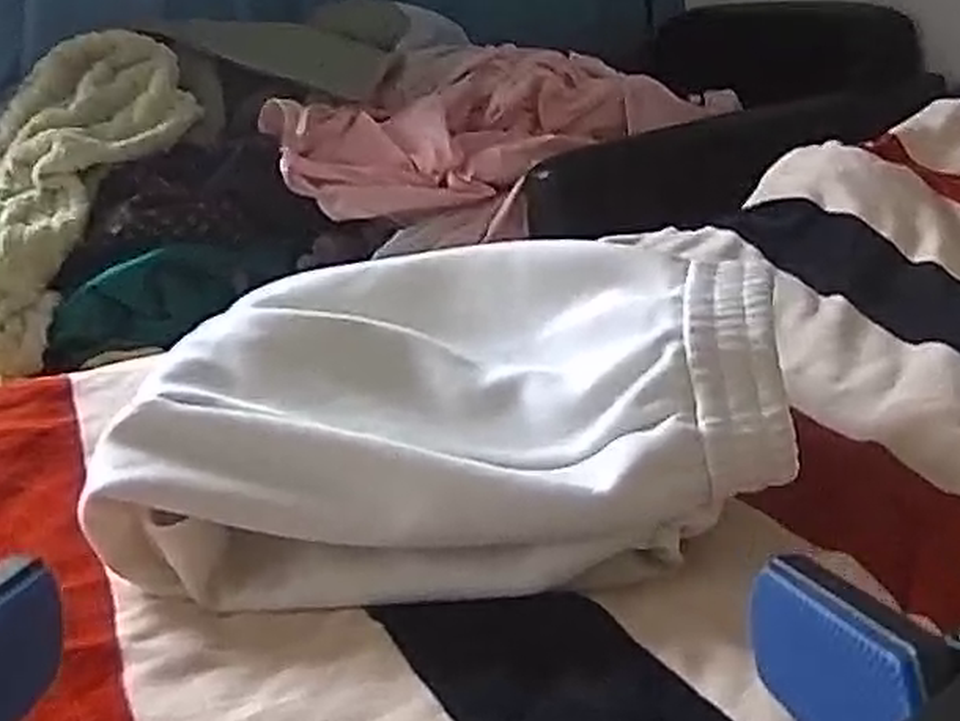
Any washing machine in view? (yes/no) No.
At which pixel can you see the folded white garment, and how far away, in metres? column 471, row 421, 0.55 metres
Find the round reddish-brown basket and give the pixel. I can't see the round reddish-brown basket here.
